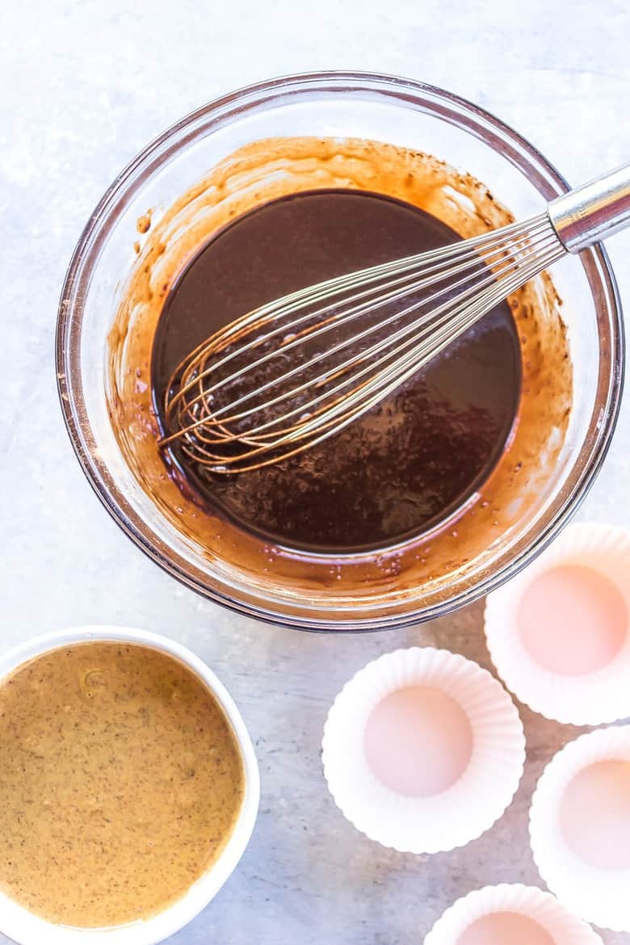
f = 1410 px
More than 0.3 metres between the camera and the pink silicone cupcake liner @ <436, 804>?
Yes
